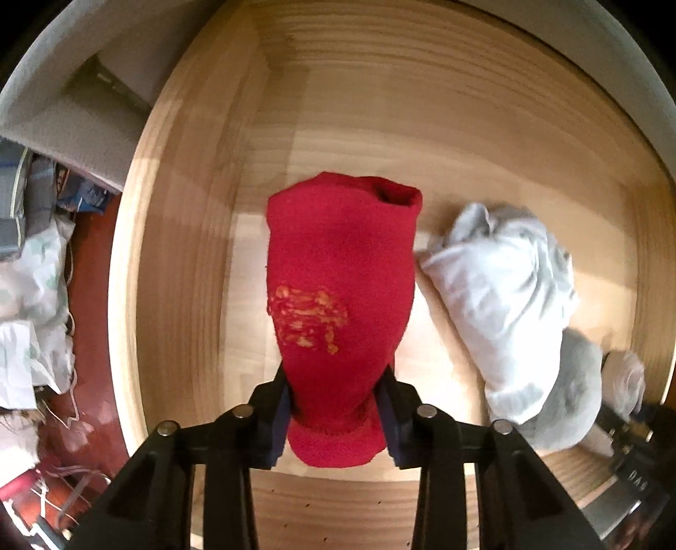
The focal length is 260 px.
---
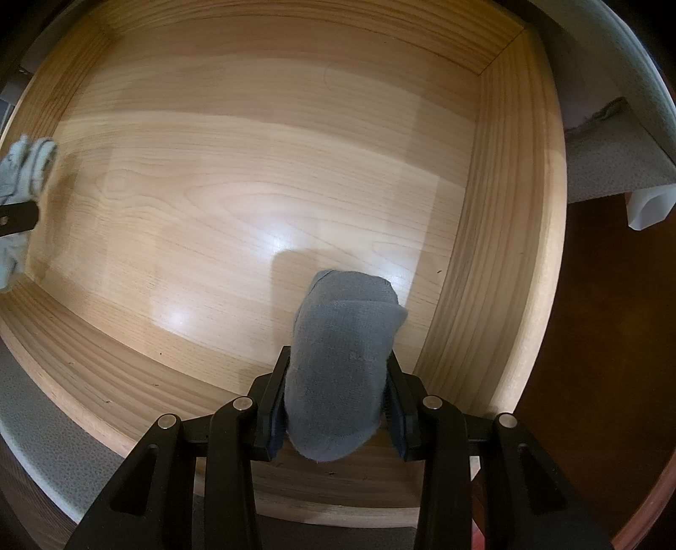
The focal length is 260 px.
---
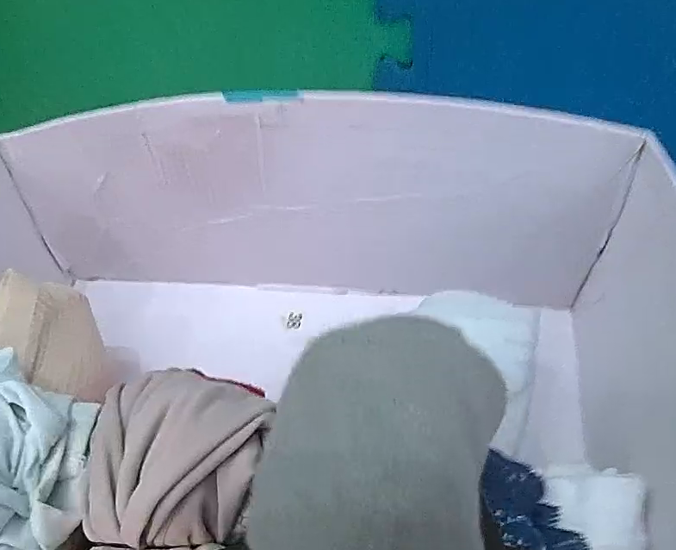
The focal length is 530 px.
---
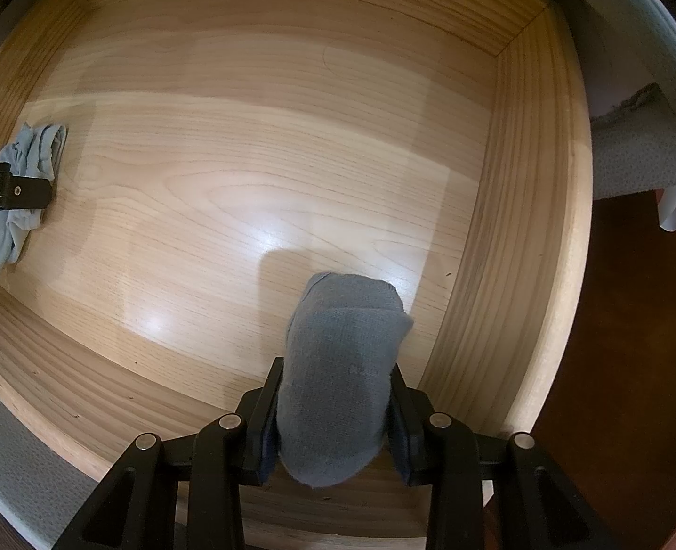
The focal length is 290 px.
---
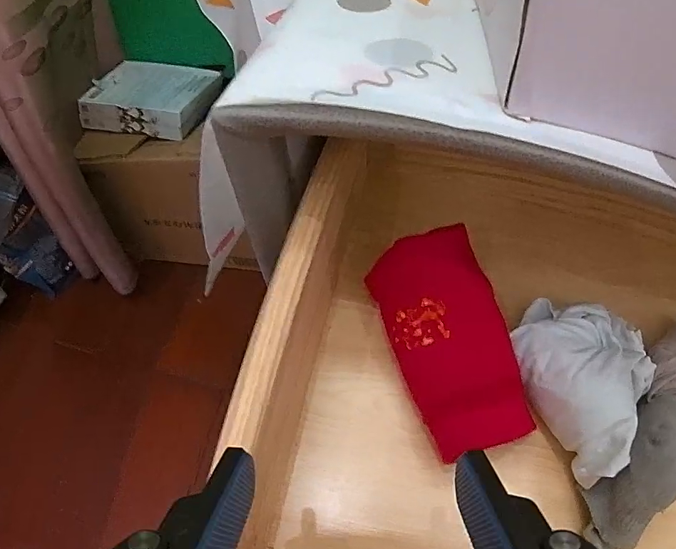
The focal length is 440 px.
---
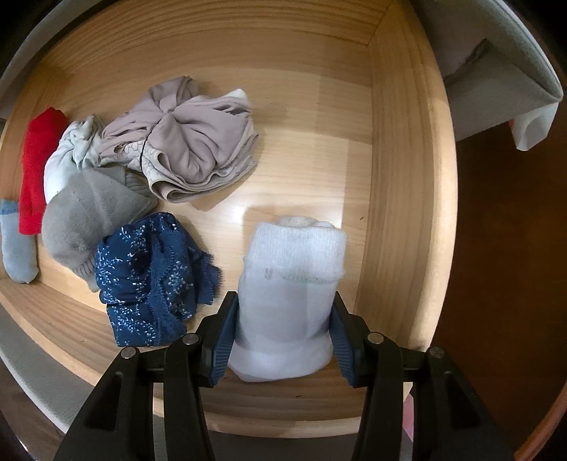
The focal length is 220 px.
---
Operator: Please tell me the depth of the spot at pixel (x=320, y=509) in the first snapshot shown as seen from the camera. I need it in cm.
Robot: About 10.8 centimetres.
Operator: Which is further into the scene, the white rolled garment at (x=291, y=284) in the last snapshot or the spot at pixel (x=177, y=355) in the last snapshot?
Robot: It's the white rolled garment at (x=291, y=284) in the last snapshot.
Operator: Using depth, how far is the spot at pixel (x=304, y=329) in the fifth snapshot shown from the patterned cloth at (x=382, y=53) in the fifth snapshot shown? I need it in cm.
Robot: Close to 13.5 centimetres.
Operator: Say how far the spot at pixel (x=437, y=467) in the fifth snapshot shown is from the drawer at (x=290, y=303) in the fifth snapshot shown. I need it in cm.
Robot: About 11.6 centimetres apart.
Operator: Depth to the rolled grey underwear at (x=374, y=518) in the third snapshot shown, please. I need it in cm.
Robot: Estimated at 8.0 centimetres.
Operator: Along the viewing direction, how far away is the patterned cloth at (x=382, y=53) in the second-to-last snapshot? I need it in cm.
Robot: That's 18.1 centimetres.
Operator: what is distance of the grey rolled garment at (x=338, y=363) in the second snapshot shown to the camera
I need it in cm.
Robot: That's 8.5 centimetres.
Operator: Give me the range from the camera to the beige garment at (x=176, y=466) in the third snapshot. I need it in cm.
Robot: 11.7 centimetres.
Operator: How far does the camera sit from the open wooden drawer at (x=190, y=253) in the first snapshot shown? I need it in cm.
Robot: The camera is 9.7 centimetres from the open wooden drawer at (x=190, y=253) in the first snapshot shown.
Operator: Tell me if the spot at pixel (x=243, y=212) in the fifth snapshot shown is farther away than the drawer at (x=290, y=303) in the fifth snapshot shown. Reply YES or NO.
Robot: YES
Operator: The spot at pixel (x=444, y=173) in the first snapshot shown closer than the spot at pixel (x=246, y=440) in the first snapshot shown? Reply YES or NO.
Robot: NO
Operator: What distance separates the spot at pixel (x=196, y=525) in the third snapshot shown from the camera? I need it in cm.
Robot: The spot at pixel (x=196, y=525) in the third snapshot shown sits about 11.3 centimetres away.
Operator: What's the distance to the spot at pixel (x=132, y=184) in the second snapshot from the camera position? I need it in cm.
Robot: 12.1 centimetres, roughly.
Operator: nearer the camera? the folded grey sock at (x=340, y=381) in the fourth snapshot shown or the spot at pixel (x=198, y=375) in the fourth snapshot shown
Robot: Should be the folded grey sock at (x=340, y=381) in the fourth snapshot shown.
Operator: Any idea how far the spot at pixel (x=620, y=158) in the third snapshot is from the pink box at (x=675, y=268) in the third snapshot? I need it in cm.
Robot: Looks like 6.1 centimetres.
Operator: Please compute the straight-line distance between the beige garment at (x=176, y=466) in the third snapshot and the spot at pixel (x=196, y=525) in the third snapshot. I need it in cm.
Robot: Just about 1.5 centimetres.
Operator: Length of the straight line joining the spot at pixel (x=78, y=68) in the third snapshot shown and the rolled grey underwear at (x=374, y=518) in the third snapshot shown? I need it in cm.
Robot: About 44.4 centimetres, straight-line.
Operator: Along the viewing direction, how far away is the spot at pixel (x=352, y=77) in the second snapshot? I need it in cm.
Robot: Roughly 12.9 centimetres from the viewpoint.
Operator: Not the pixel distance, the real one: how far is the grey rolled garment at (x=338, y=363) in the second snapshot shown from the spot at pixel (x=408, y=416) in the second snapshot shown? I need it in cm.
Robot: Close to 3.0 centimetres.
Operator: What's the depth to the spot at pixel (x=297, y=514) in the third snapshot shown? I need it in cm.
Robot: Depth: 8.2 centimetres.
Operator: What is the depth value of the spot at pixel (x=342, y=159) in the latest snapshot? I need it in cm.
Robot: 16.6 centimetres from the camera.
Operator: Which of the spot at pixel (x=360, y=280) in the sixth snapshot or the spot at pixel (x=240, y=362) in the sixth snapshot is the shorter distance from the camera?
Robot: the spot at pixel (x=240, y=362) in the sixth snapshot
